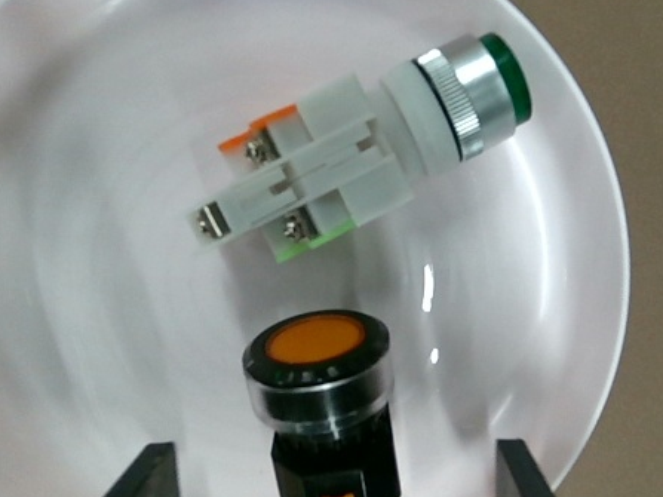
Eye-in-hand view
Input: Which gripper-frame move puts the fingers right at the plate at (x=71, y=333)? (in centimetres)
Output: left by 7 cm, up by 4 cm, forward by 0 cm
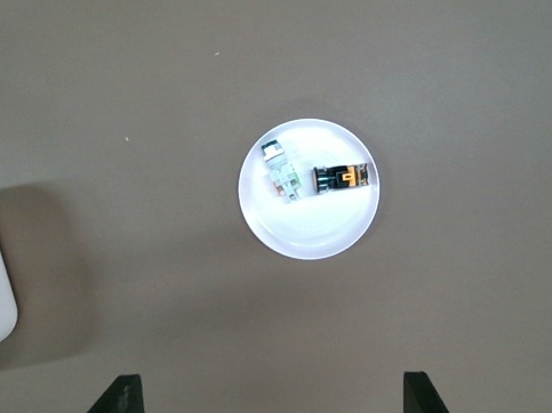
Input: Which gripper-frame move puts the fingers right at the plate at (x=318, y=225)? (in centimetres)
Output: right by 4 cm, up by 0 cm, forward by 44 cm
